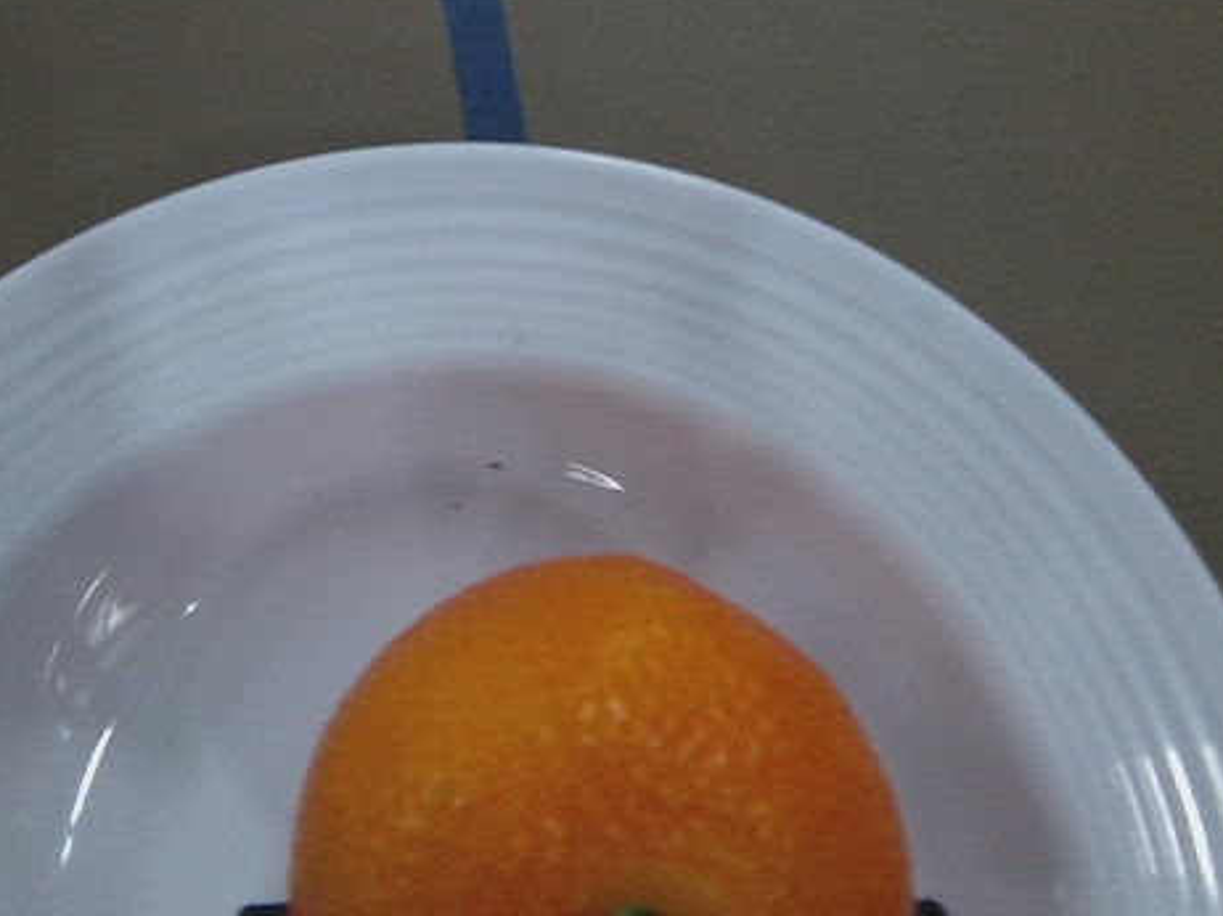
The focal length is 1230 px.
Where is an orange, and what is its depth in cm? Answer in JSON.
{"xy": [588, 737], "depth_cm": 12.7}
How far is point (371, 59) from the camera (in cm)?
20.7
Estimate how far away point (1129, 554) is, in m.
0.156
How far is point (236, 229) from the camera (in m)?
0.163
